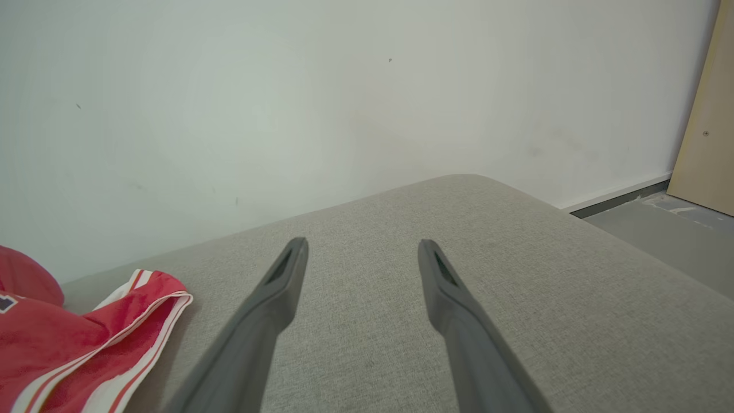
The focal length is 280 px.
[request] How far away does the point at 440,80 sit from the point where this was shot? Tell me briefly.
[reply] The range from the camera to the point at 440,80 is 0.573 metres.
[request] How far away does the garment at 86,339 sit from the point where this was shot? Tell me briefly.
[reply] The range from the camera to the garment at 86,339 is 0.223 metres.
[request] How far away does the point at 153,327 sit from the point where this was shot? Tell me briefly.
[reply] The range from the camera to the point at 153,327 is 0.245 metres.
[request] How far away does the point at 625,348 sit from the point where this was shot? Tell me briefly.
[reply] The range from the camera to the point at 625,348 is 0.181 metres.
